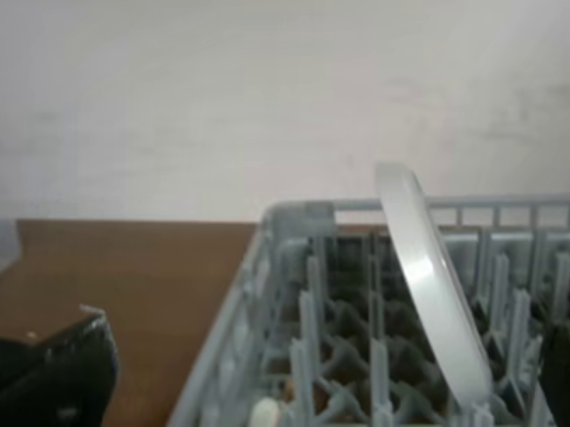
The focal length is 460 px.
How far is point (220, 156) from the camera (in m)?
0.670
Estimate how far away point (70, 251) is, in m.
0.644
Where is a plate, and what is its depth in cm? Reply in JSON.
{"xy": [425, 272], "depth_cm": 24.9}
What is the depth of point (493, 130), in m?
0.606
